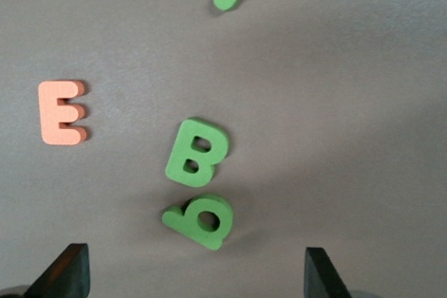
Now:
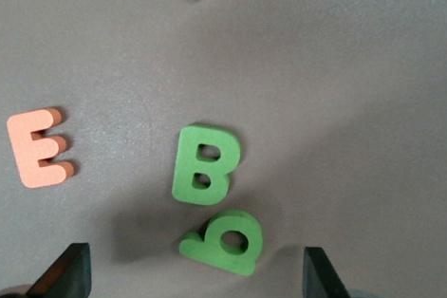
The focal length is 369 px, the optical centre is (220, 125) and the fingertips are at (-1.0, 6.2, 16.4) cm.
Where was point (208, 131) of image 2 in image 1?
[204, 126]
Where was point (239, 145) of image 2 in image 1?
[228, 143]
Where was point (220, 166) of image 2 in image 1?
[209, 157]
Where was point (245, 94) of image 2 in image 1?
[241, 101]
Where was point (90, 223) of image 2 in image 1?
[92, 182]
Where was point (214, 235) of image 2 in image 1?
[193, 212]
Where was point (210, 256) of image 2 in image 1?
[186, 229]
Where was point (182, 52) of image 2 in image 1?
[196, 56]
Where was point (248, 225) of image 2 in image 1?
[222, 209]
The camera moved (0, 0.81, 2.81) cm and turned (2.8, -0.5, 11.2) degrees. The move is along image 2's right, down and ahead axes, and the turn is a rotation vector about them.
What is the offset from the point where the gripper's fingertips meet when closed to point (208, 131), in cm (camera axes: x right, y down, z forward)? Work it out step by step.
Match in image 1: (204, 126)
Lens distortion: small
Without the rotation = (204, 126) rotated by (-2.8, 0.5, -11.2) degrees = (209, 147)
Disparity in y = 147 - 131 = 16 px
Pixels from centre = 147 - 125 = 22 px
Depth = (focal length * move down - pixels from centre * move ahead) / disparity = (369 * 0.81 - 22 * 2.81) / 16 = (298.89 - 61.82) / 16 = 237.07 / 16 = 14.8 cm
Right of the camera = (x - centre x) * depth / focal length = (208 - 220) * 14.8 / 369 = -0.5 cm
Down from the camera = (y - centre y) * depth / focal length = (131 - 125) * 14.8 / 369 = 0.2 cm
From the fingertips = (right, down, depth) - fingertips = (-0.5, 0.2, 14.8) - (-1.0, 6.2, 16.4) = (0.5, -6.0, -1.6) cm
Between the fingers? no
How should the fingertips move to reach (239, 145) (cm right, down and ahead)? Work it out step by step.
Match in image 1: (228, 143)
Lens distortion: small
Without the rotation = (228, 143) rotated by (-2.8, 0.5, -11.2) degrees = (236, 159)
Disparity in y = 159 - 145 = 14 px
Pixels from centre = 159 - 125 = 34 px
Depth = (focal length * move down - pixels from centre * move ahead) / disparity = (369 * 0.81 - 34 * 2.81) / 14 = (298.89 - 95.54) / 14 = 203.35 / 14 = 14.5 cm
Right of the camera = (x - centre x) * depth / focal length = (239 - 220) * 14.5 / 369 = 0.7 cm
Down from the camera = (y - centre y) * depth / focal length = (145 - 125) * 14.5 / 369 = 0.8 cm
From the fingertips = (right, down, depth) - fingertips = (0.7, 0.8, 14.5) - (-1.0, 6.2, 16.4) = (1.7, -5.4, -1.9) cm
Between the fingers? no
